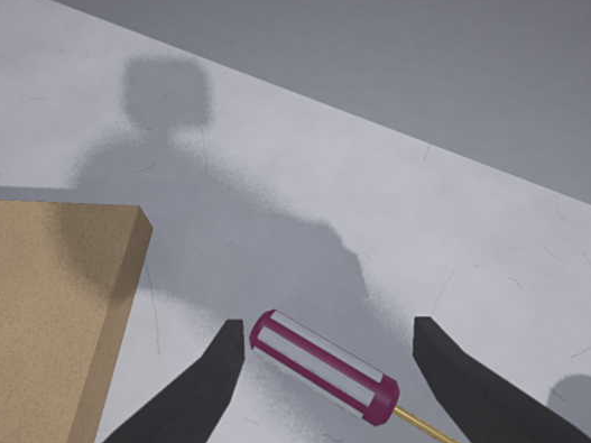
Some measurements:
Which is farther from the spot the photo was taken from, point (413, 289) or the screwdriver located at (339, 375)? point (413, 289)
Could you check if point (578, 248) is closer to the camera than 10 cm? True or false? false
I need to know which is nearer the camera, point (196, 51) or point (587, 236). point (587, 236)
